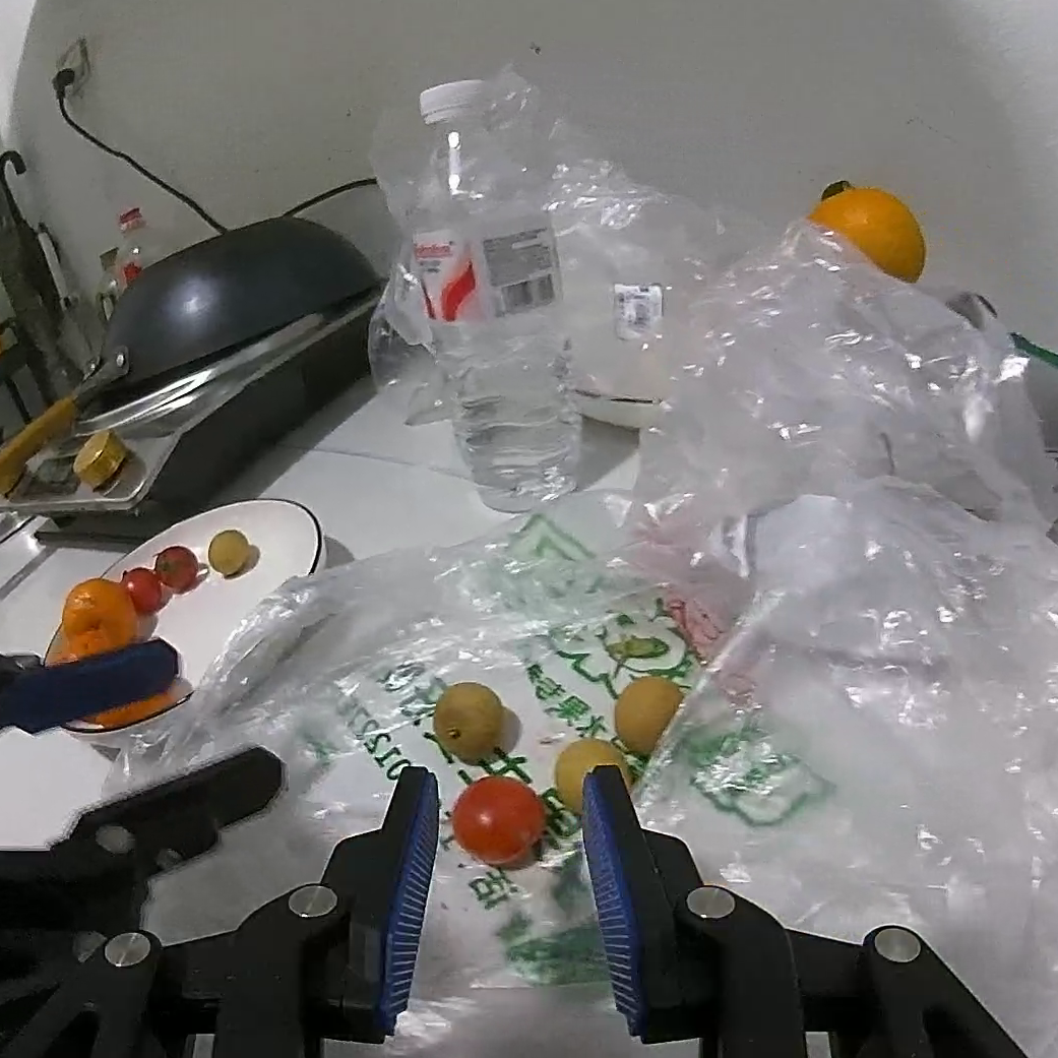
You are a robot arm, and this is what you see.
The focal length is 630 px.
### What horizontal direction, left or right, takes the round yellow fruit at (469, 718) to the orange at (97, 612) in this picture?
left

### The round yellow fruit at (469, 718) is fixed in place. Closer to the camera or farther from it: which way does the white plate at (198, 621) have to go to reach it?
closer

### Is the round yellow fruit at (469, 718) too wide for a 0.059 m grip?
no

### Which horizontal direction does the round yellow fruit at (469, 718) take toward the white plate at (198, 621) in this image, right or left?
left

